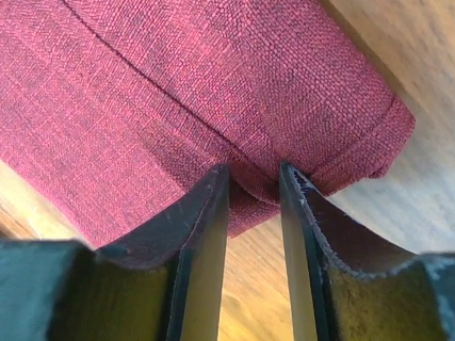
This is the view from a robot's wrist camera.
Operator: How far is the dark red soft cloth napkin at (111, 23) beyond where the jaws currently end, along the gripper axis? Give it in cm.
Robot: ~3.5 cm.
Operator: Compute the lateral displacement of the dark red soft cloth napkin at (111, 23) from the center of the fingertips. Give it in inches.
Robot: 1.9 in to the left.
